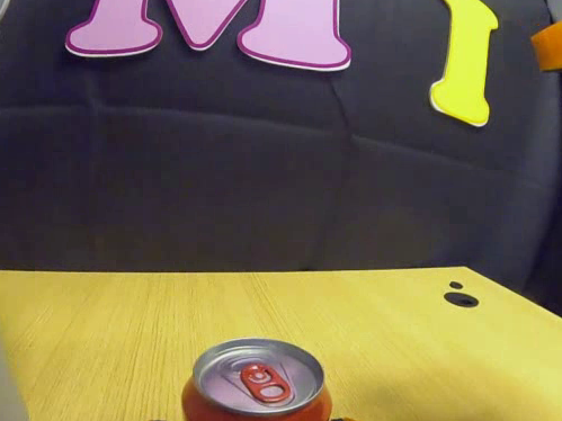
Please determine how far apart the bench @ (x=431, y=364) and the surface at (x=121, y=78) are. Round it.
About 51 centimetres, straight-line.

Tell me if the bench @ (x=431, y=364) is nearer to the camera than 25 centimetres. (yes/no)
No.

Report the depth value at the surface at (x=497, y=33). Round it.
Approximately 49 centimetres.

